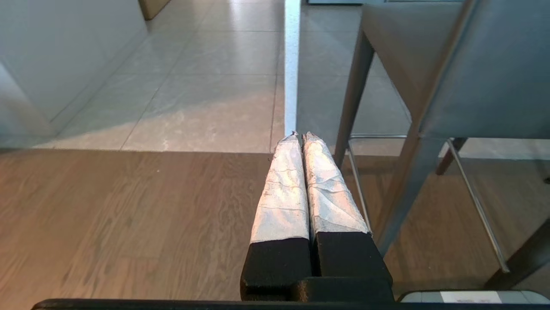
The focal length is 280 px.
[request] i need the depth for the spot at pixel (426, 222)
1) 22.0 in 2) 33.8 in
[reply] 2
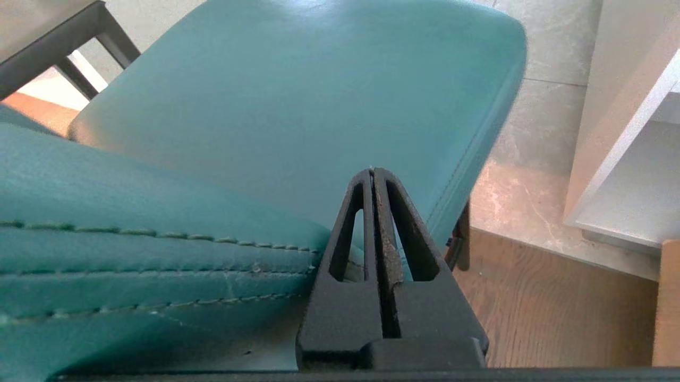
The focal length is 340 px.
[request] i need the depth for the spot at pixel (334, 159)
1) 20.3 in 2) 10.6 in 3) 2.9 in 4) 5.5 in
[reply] 2
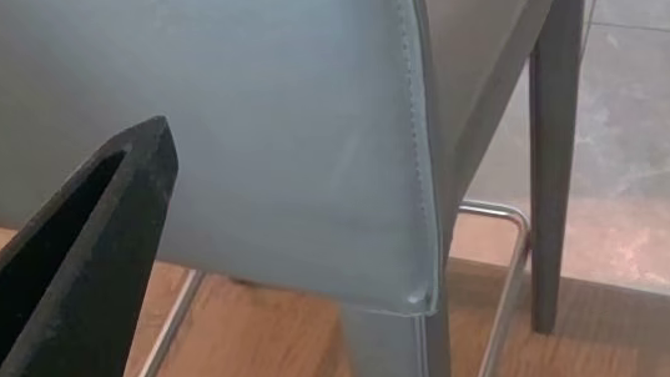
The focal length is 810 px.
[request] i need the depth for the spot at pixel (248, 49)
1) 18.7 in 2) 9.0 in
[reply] 2
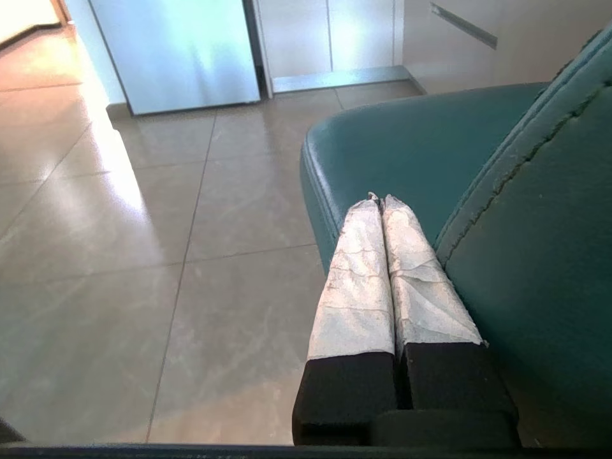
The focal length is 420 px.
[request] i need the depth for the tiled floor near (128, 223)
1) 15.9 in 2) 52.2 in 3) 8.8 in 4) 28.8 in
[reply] 2
